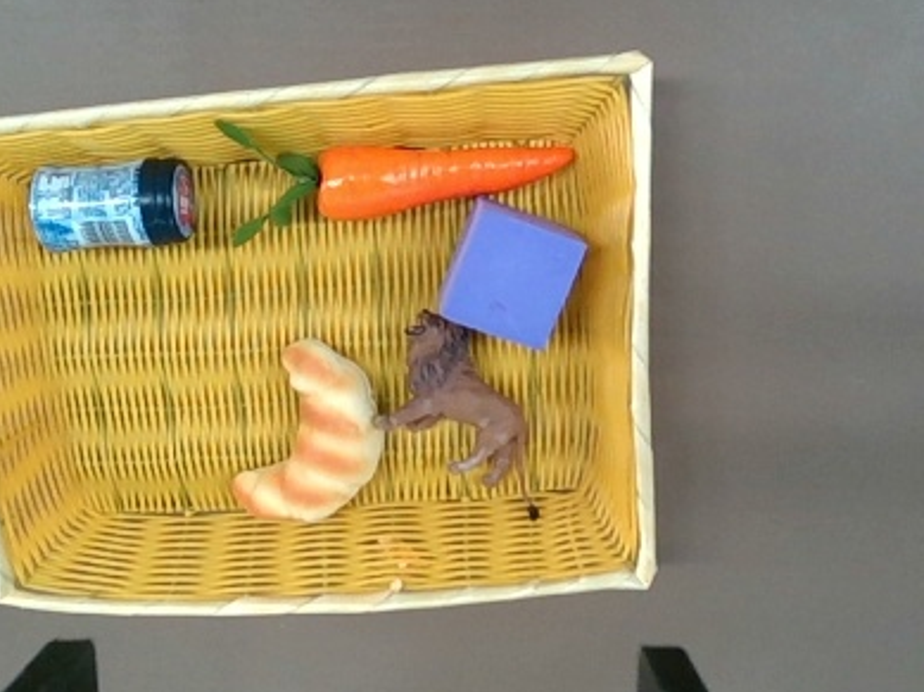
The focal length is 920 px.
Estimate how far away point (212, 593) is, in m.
0.537
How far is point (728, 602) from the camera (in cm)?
58.0
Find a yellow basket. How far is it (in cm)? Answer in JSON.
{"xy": [288, 103], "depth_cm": 46.0}
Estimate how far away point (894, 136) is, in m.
0.516
